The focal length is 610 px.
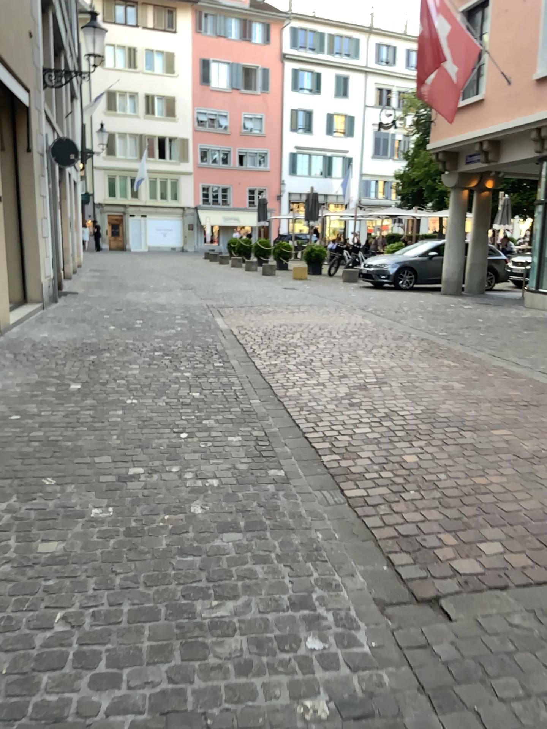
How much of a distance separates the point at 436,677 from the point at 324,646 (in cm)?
35

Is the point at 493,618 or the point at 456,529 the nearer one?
the point at 493,618

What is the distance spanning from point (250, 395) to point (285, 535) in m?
2.32

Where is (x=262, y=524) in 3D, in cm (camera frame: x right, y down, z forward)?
(-5, 77, 281)

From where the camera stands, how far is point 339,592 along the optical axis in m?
2.28

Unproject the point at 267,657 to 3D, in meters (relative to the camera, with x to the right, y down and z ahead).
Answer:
(-0.01, 0.94, 1.89)

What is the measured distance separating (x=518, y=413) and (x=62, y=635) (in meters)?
3.66

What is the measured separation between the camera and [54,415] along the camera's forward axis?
167 inches

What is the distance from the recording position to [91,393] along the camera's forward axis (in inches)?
188

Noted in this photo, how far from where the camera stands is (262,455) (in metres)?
3.73

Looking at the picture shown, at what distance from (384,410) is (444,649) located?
2.75m

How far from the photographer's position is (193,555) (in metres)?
2.49

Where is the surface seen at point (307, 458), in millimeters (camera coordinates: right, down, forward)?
(215, 621, 3701)

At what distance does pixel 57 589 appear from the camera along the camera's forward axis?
7.23ft

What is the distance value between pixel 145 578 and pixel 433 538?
1.26 meters

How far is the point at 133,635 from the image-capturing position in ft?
6.46

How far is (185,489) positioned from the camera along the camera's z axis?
316 centimetres

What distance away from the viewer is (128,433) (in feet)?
13.1

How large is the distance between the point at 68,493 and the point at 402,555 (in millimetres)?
1650
